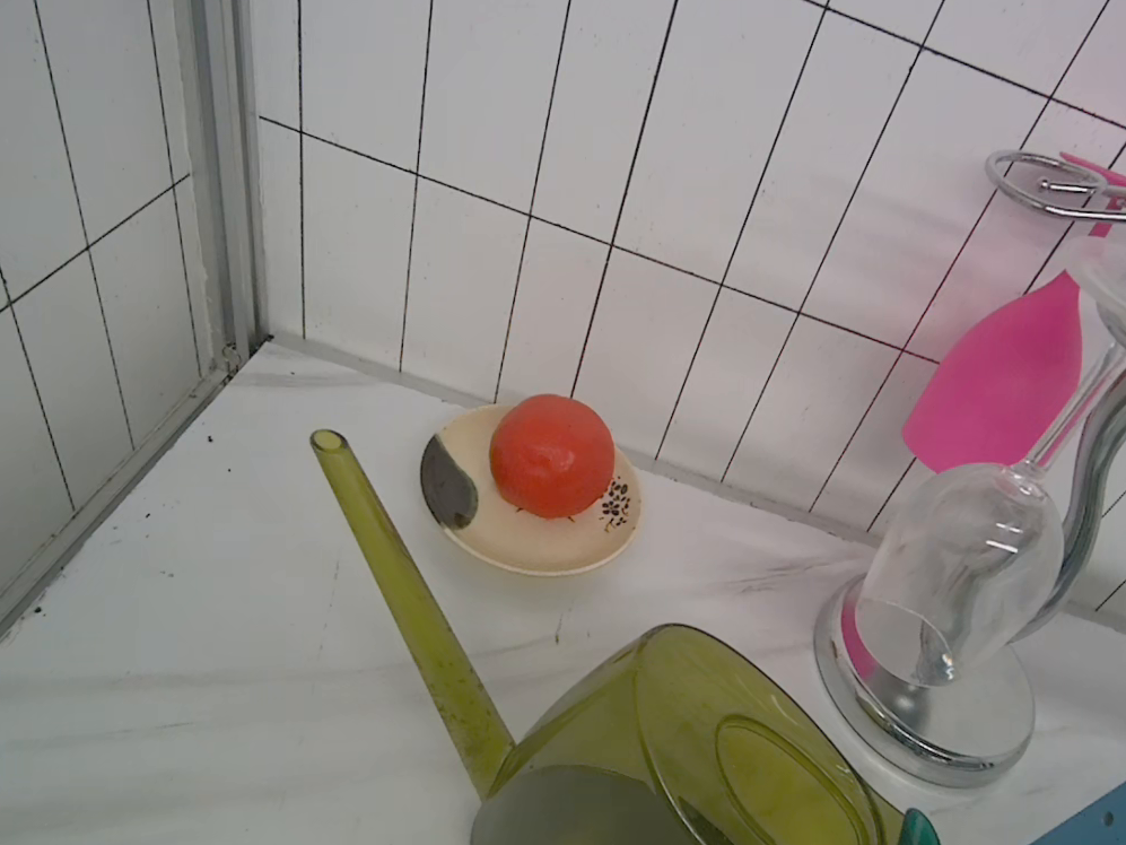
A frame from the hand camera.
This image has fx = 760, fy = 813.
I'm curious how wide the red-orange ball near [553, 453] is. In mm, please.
approx. 85 millimeters

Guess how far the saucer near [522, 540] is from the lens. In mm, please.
approx. 499 millimeters

